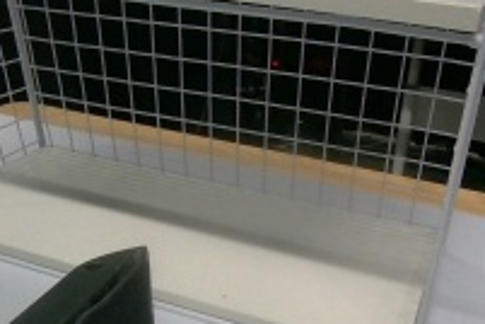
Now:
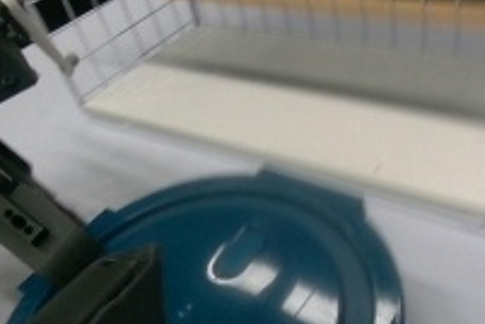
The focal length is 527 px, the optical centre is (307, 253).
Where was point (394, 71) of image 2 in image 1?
[238, 208]
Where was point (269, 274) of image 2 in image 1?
out of view
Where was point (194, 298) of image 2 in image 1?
out of view
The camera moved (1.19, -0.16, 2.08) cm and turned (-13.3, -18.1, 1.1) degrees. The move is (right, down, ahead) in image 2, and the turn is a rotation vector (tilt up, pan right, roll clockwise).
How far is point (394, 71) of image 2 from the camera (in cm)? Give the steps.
Same point in image 1: (238, 208)
Lens distortion: small
Without the rotation = (238, 208) rotated by (13.3, 18.1, -1.1) degrees = (405, 78)
Parallax in x = 405 − 394 = 11 px
Pixels from centre = 405 − 307 = 98 px
Depth = (focal length × move right − pixels from centre × move ahead) ÷ parallax = (527 × 1.19 − 98 × 2.08) ÷ 11 = (627.13 − 203.84) ÷ 11 = 423.29 ÷ 11 = 38.5 cm
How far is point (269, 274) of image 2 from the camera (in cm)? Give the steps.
Same point in image 1: out of view, so can't triangulate
Estimated depth ≈ 19.6 cm
